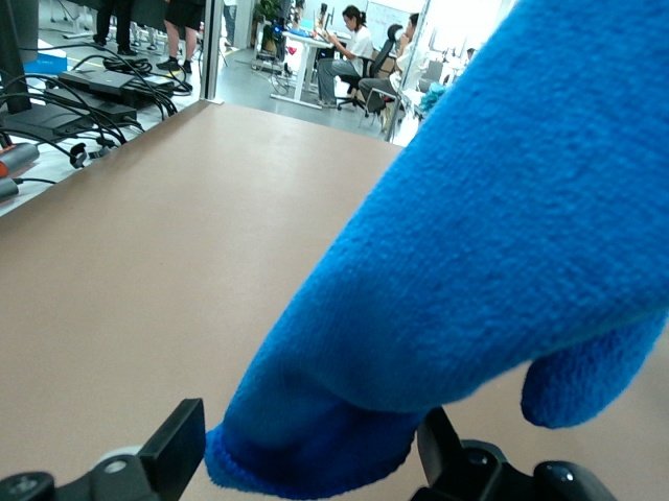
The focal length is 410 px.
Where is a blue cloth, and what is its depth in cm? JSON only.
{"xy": [507, 245], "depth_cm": 7.8}
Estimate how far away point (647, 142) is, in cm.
7.0
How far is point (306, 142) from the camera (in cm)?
116.2
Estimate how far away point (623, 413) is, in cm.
48.5
